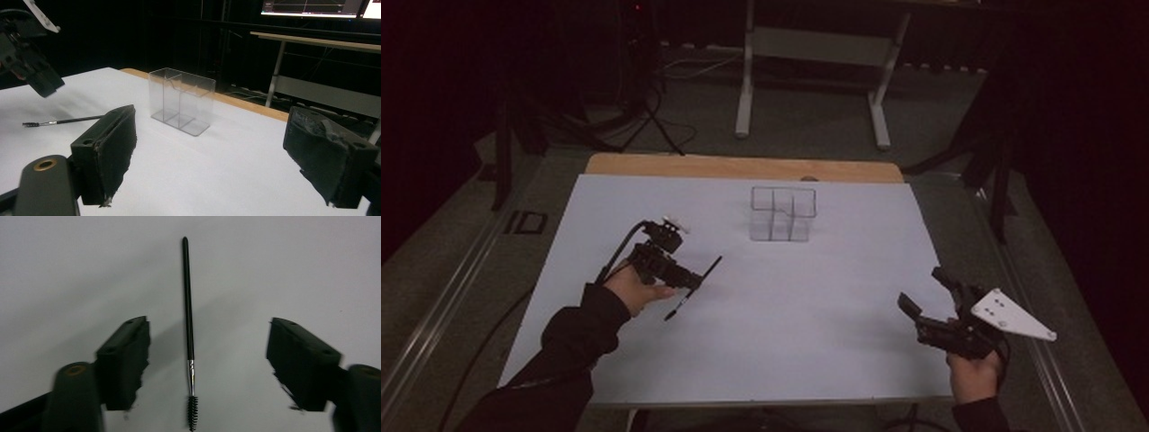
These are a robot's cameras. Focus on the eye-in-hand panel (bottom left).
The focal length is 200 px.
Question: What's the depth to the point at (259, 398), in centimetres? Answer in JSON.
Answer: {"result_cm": 17.2}

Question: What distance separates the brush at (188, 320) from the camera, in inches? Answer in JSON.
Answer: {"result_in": 6.8}

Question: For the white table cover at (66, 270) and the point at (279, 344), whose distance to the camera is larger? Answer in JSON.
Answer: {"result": "white table cover at (66, 270)"}

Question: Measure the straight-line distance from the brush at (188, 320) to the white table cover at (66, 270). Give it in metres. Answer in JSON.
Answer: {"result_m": 0.112}

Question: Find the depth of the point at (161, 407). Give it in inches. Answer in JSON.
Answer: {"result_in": 6.2}

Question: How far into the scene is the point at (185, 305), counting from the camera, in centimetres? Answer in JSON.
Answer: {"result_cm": 17.6}

